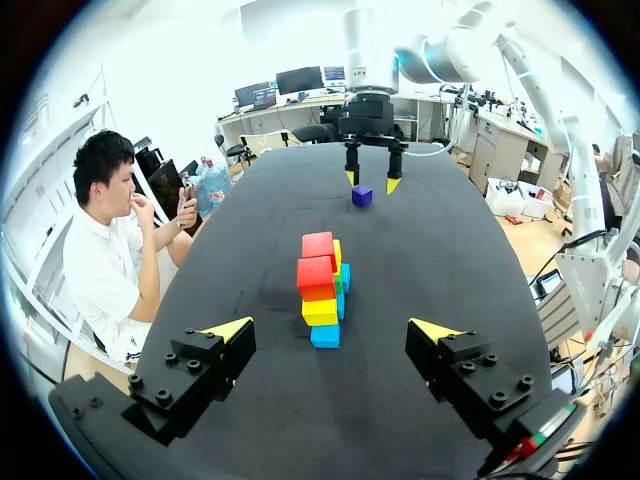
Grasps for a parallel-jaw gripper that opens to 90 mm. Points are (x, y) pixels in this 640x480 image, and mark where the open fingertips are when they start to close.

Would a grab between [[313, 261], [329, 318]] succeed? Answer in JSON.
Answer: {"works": false, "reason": "finger_hits_object"}

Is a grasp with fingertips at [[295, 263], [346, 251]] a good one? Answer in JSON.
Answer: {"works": true}

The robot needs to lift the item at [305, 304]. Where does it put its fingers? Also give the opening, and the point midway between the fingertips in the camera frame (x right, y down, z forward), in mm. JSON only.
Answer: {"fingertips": [[294, 281], [348, 278]], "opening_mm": 55, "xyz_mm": [-9, 36, 210]}

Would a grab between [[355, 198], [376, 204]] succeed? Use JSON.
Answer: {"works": false, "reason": "finger_hits_object"}

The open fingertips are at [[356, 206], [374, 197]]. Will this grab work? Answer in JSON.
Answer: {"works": true}

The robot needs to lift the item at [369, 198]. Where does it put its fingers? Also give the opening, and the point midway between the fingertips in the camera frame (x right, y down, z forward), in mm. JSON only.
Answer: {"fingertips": [[342, 199], [381, 203]], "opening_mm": 84, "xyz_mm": [66, -90, 429]}

